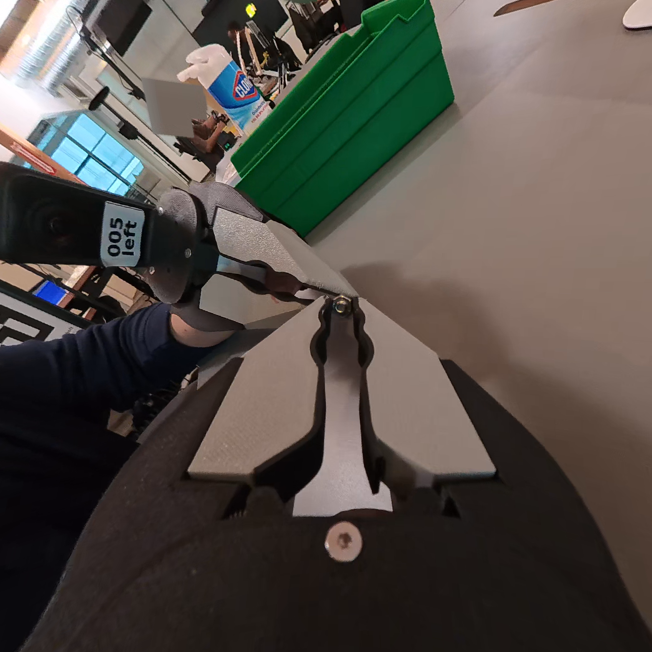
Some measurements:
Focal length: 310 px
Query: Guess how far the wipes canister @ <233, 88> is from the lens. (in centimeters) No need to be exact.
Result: Around 67 cm.
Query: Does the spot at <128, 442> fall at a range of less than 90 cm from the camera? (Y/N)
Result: Y.
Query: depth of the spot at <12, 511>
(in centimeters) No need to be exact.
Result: Around 29 cm.
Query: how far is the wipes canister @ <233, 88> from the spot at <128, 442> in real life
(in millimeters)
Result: Around 704 mm.
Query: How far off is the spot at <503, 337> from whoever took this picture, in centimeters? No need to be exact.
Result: Around 17 cm.
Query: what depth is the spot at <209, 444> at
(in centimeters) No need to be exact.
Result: Around 7 cm.
